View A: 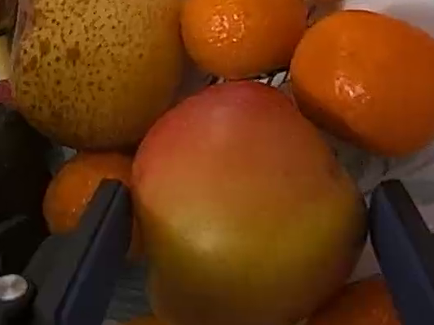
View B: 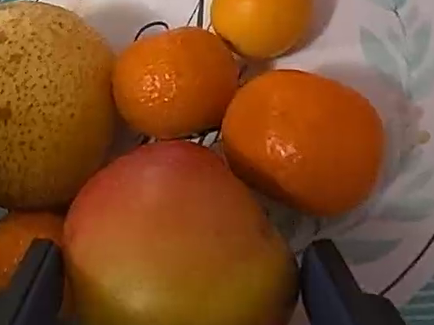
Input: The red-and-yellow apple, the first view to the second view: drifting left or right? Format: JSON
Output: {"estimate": "left"}
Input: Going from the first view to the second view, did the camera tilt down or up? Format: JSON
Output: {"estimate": "up"}
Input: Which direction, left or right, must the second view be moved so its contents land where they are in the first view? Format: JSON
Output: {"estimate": "right"}
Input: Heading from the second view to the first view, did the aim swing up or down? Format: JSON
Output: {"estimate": "down"}
